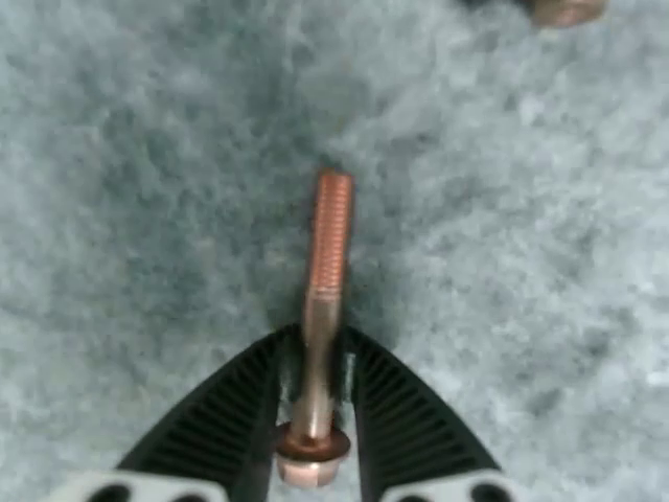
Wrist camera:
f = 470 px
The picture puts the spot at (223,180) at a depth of 4.4 in.
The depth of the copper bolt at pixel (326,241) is 4.1 in.
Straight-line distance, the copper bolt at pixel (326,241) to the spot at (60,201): 2.7 in.
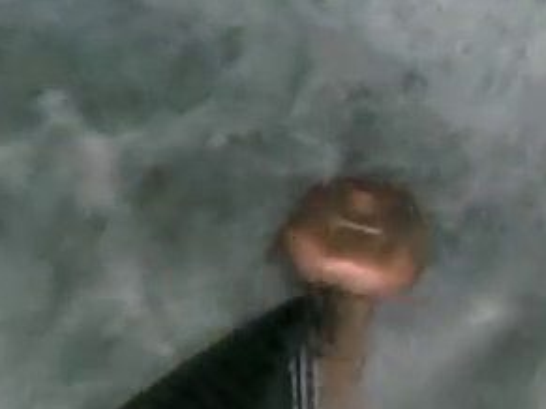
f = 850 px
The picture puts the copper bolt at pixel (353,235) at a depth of 4.5 in.
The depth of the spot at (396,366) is 5.5 in.
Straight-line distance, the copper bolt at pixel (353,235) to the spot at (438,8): 1.3 in.
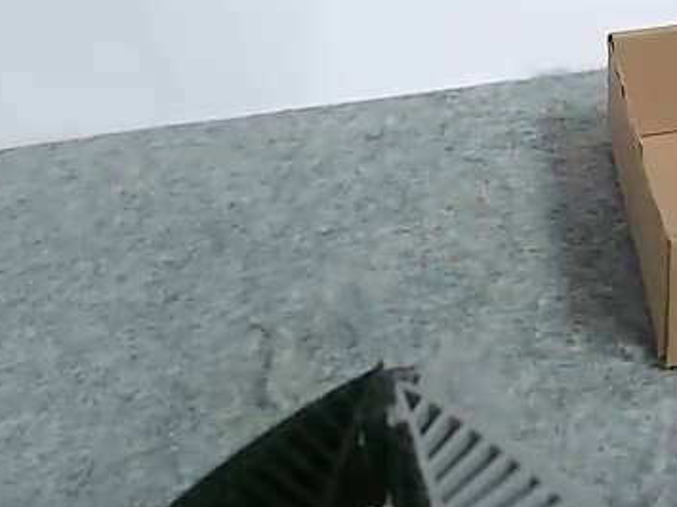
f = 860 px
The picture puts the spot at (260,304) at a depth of 13.7 in.
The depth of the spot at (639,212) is 11.6 in.
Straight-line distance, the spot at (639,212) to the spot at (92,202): 10.8 in.
